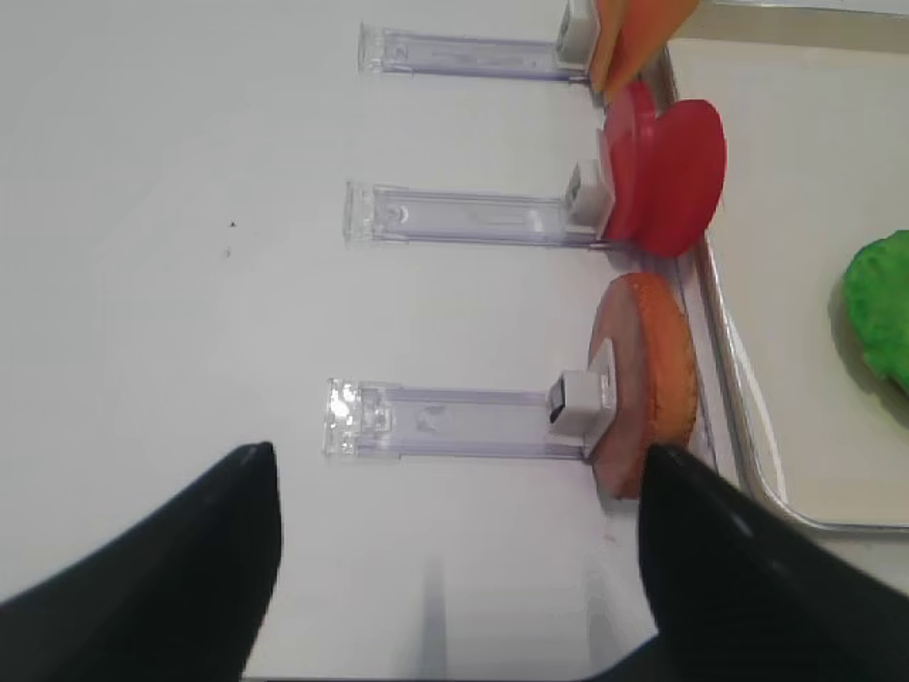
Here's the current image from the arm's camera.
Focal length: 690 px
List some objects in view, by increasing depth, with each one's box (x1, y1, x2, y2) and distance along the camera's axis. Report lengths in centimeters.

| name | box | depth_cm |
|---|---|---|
| brown toy patty | [589, 273, 697, 499] | 25.7 |
| clear plastic rail | [324, 379, 584, 460] | 33.8 |
| red toy tomato slice | [633, 99, 727, 257] | 34.4 |
| red toy tomato slice | [601, 82, 656, 242] | 34.5 |
| green toy lettuce | [844, 230, 909, 394] | 37.2 |
| clear plastic rail | [344, 183, 604, 247] | 40.1 |
| white tray | [670, 7, 909, 533] | 46.3 |
| clear plastic rail | [359, 26, 588, 82] | 47.0 |

